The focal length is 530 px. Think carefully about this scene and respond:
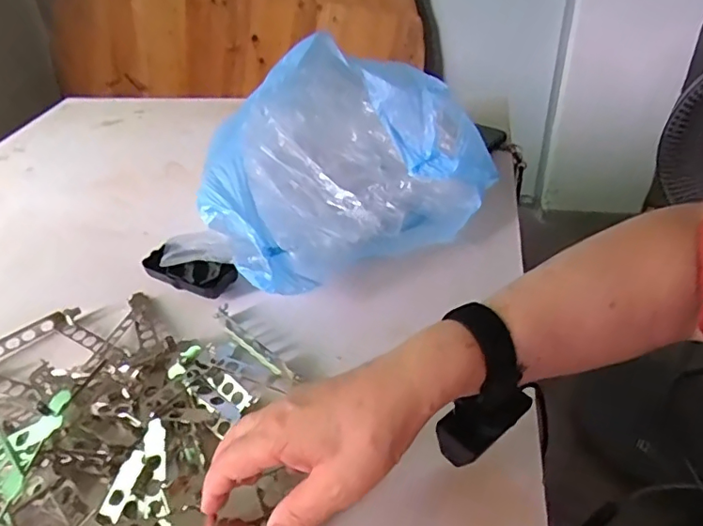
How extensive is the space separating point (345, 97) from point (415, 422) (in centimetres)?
48.0

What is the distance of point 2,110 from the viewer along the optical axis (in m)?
1.52

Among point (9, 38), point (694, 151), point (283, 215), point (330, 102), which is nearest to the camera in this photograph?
point (283, 215)

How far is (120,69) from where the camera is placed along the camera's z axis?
1567mm

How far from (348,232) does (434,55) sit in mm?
1486

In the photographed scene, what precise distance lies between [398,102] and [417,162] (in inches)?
2.67

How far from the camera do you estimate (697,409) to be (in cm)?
108.3

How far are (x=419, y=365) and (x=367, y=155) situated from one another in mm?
360

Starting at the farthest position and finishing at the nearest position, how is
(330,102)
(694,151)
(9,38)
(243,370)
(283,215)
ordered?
(9,38) → (694,151) → (330,102) → (283,215) → (243,370)

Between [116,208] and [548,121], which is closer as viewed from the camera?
[116,208]

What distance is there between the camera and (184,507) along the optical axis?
0.38 metres

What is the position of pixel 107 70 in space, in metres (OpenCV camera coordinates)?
(-0.712, -0.561, 1.560)

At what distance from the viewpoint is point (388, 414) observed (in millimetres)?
302

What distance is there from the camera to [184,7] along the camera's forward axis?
1509mm

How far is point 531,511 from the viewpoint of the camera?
383 mm

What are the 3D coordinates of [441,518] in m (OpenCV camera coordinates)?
(0.065, 0.185, 0.388)

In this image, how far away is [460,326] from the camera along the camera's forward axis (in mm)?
329

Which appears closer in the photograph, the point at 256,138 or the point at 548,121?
the point at 256,138

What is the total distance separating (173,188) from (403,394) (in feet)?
1.94

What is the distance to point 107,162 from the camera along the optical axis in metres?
0.88

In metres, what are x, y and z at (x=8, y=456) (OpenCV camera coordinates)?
(-0.255, 0.144, 0.398)

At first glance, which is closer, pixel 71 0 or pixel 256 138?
pixel 256 138

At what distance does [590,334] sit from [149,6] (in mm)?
1568
